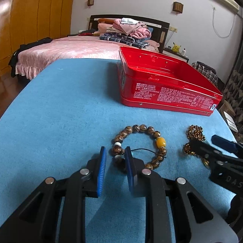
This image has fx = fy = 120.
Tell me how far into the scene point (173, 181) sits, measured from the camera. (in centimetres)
7 cm
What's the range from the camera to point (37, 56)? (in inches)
26 in
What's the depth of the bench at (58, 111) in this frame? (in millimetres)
165 mm
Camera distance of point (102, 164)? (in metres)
0.09 m
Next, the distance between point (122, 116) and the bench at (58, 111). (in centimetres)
10 cm
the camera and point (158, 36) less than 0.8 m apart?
nope
